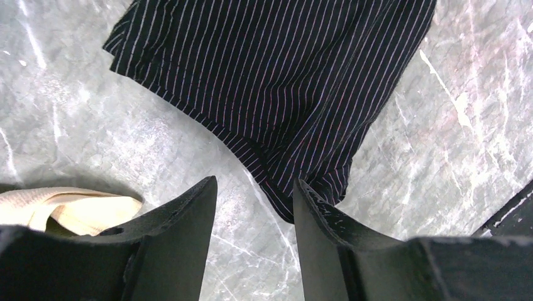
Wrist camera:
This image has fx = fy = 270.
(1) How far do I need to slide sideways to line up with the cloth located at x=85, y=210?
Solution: Left 11.3cm.
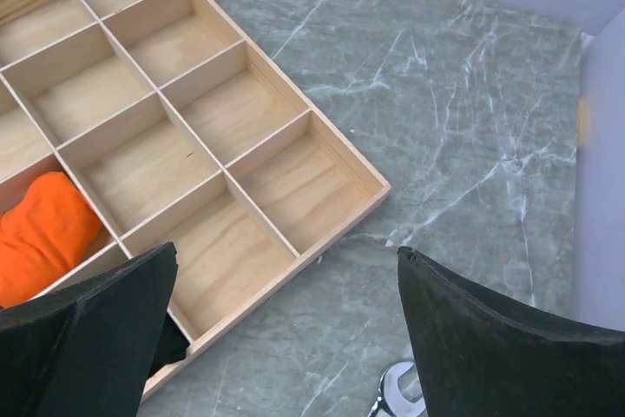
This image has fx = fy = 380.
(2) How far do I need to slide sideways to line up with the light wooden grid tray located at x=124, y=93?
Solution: Left 19.2cm.
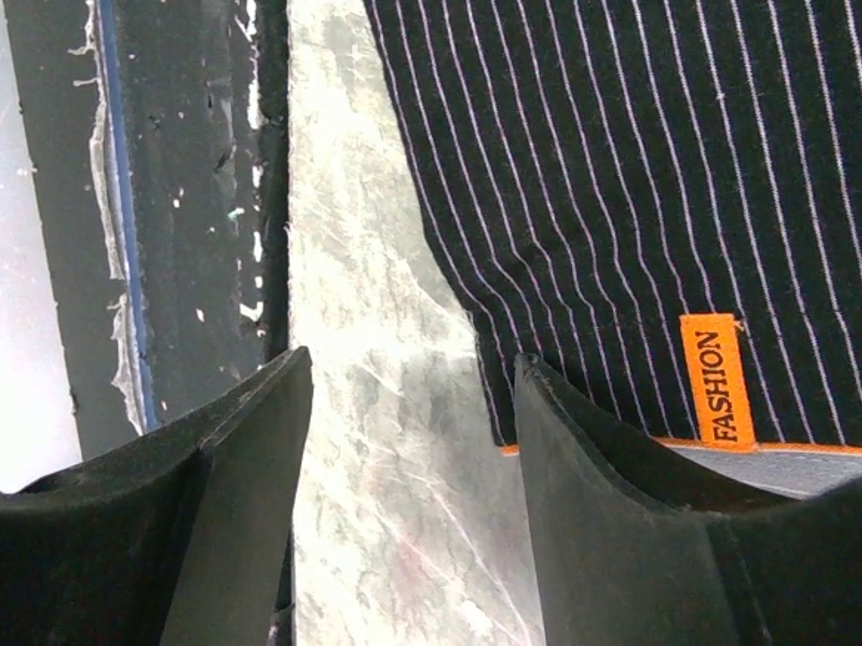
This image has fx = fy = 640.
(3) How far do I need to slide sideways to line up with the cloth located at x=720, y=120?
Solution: Right 5.6cm.
